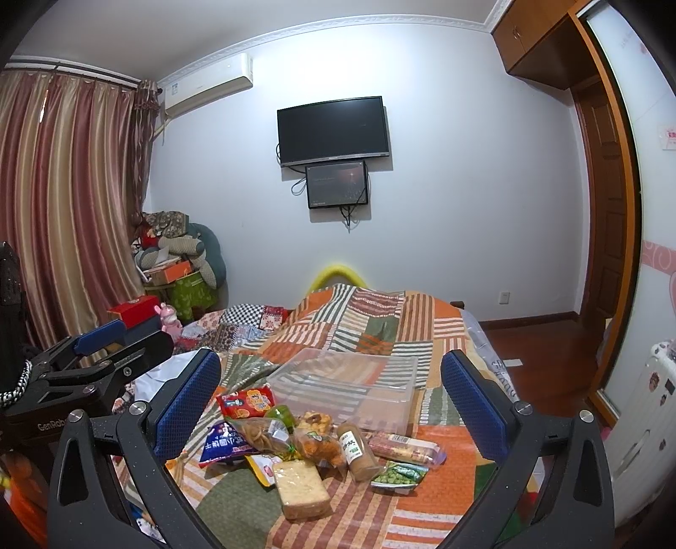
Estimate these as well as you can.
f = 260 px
At which pixel can you see the long pink-wrapped roll, and how far away, in m? (Use 'missing' if it's out of view.) -> x=405, y=449, 0.31 m
So is the spot at pixel x=425, y=151 further from the camera than 1 m, would you say? -> Yes.
Check whether the distance from the camera to the small green pea packet is below 0.14 m. (Use 'missing' if it's out of view.) -> No.
Point to a television. (Use 'missing' if it's out of view.) -> x=333, y=131
how far away is the wrapped pale cake block from the camera in this shot
I need it in m. (Use 'missing' if it's out of view.) -> 0.23
